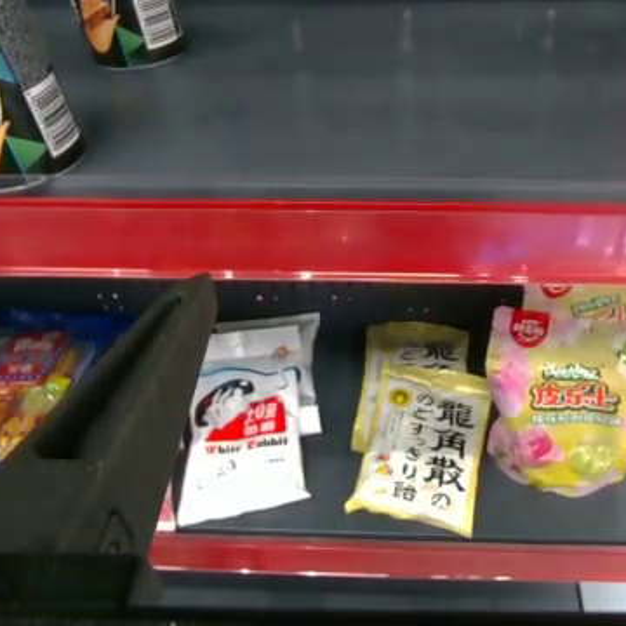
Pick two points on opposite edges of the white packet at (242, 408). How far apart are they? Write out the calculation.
Physical size ≈ 22.4 cm
Endpoints: (241, 328), (244, 514)
Size in the image = sqrt((244 - 241)^2 + (514 - 328)^2) = 186 px
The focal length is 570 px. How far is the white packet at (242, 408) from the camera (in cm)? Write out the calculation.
Depth = focal length * physical size / size in the image = 570 * 22.4 / 186 = 68.6 cm
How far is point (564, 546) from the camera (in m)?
0.63
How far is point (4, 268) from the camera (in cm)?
30.6
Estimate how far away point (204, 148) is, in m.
0.32
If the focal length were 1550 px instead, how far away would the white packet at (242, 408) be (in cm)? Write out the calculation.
Depth = focal length * physical size / size in the image = 1550 * 22.4 / 186 = 186.7 cm
